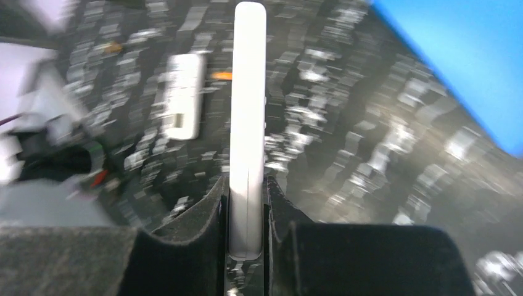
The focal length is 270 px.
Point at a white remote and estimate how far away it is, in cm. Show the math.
Pixel: (247, 95)
Edges: (231, 130), (264, 131)
Size in the image = sqrt((264 - 231)^2 + (131 - 130)^2) = 33 px
Real size: about 1.6 cm
Distance from the camera = focal length * real size / size in the image = 270 * 1.6 / 33 = 13.1 cm
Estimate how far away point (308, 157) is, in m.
0.353
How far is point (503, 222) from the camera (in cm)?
26.3
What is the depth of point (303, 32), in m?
0.355
